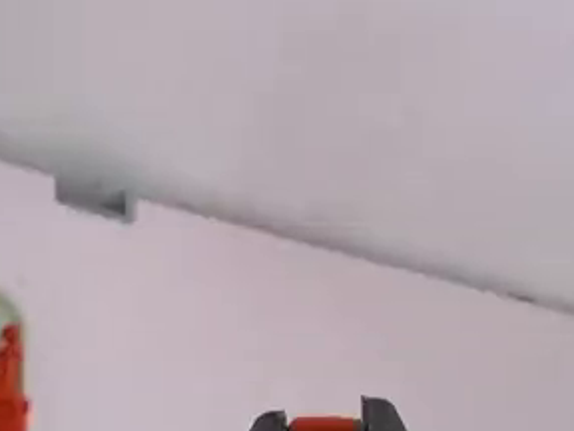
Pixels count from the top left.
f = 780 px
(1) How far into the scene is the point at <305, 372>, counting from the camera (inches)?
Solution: 24.8 inches.
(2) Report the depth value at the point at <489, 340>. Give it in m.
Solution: 0.825 metres.
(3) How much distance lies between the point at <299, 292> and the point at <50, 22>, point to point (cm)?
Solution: 30.8 centimetres.
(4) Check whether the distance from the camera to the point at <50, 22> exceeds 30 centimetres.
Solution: Yes.
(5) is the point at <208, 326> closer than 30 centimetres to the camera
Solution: No.
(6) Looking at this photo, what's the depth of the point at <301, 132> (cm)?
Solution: 67.2 centimetres.
